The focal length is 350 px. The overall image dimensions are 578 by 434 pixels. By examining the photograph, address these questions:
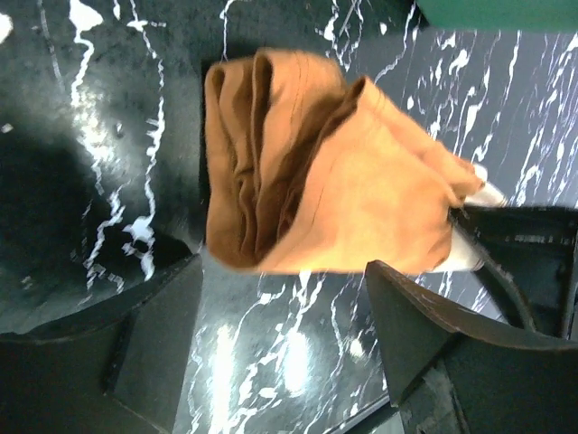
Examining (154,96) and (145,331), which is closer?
(145,331)

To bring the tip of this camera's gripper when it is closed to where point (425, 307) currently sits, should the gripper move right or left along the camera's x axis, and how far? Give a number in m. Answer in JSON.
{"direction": "right", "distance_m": 0.037}

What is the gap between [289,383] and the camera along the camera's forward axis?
0.747ft

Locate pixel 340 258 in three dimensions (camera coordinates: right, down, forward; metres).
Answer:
(0.024, 0.018, 0.170)

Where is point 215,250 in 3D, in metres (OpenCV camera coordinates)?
(-0.031, 0.012, 0.146)

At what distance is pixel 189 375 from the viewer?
0.564 ft

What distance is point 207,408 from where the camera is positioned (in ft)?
0.62

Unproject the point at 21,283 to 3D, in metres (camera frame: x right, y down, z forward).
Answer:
(-0.088, 0.021, 0.114)

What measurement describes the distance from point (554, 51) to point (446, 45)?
0.579 ft

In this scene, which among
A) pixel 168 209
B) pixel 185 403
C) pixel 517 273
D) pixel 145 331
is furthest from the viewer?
pixel 517 273

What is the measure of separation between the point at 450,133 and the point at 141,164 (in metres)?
0.21

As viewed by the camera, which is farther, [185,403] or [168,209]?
[185,403]

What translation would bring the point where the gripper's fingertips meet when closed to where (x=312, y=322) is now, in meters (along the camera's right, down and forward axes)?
(0.015, 0.044, 0.071)

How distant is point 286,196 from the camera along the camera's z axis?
0.469 feet

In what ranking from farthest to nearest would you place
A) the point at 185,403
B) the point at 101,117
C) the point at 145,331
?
the point at 185,403 → the point at 101,117 → the point at 145,331

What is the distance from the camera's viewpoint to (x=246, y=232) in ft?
0.48

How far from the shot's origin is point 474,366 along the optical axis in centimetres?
6.4

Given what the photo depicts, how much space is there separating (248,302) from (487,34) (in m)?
0.23

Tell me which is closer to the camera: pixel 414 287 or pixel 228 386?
pixel 414 287

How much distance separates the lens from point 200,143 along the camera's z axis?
136 millimetres

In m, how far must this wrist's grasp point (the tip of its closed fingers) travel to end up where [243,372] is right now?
0.09

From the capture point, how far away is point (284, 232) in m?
0.14

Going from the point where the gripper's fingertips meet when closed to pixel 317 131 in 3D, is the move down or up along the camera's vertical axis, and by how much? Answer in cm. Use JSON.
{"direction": "up", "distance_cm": 5.5}

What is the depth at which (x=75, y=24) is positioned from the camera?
3.95 inches

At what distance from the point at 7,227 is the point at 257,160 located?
0.08 m

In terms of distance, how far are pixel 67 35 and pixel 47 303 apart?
8.7 cm

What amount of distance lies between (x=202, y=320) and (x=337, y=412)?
0.18 metres
